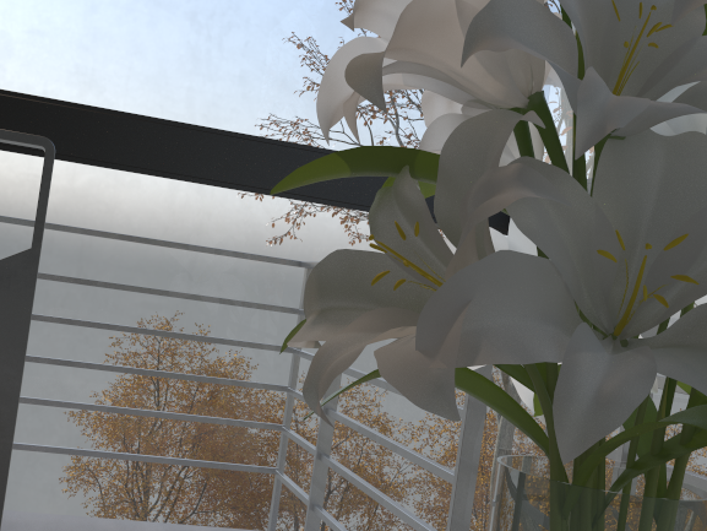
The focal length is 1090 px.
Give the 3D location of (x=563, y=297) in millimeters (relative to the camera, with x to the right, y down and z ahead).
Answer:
(117, 18, 607)

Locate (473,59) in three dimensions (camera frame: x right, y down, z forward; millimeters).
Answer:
(74, -126, 670)

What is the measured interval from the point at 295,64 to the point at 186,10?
48 cm

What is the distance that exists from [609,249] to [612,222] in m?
0.02

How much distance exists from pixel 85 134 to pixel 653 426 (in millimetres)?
1317

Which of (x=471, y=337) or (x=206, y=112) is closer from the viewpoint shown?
(x=471, y=337)

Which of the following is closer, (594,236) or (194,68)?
(594,236)

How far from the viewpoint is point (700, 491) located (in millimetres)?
720

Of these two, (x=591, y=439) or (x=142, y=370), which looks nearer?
(x=591, y=439)

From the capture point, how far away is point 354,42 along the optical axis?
758mm

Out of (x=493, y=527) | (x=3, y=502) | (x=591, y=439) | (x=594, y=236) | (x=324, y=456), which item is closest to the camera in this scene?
(x=591, y=439)

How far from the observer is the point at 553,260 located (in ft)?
1.96

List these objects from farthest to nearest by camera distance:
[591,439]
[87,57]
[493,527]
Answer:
[87,57] > [493,527] > [591,439]

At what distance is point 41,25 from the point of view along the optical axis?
13.3ft

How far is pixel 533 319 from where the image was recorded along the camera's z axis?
586mm

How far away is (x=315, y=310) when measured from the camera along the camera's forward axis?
70 cm

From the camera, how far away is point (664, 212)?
0.62 metres

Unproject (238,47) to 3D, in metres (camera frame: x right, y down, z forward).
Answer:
(-0.46, -0.88, 4.39)

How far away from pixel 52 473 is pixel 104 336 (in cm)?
54

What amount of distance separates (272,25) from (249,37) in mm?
107

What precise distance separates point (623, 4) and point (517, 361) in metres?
0.23

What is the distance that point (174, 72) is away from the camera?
4234mm

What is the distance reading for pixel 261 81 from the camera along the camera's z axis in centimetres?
440
